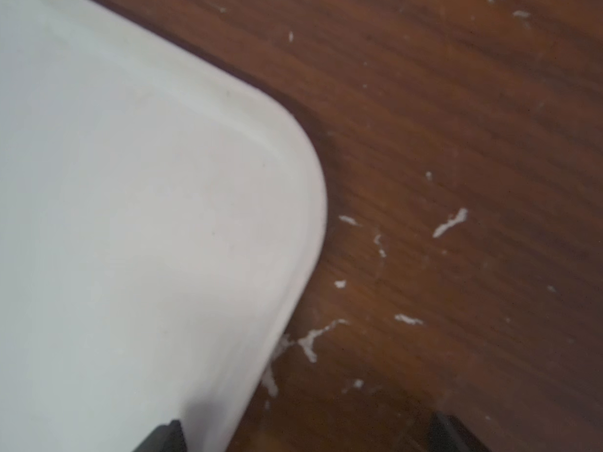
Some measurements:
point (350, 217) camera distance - 106 millimetres
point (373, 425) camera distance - 96 millimetres
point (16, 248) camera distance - 107 millimetres
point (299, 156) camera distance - 107 millimetres
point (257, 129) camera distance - 111 millimetres
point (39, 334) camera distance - 102 millimetres
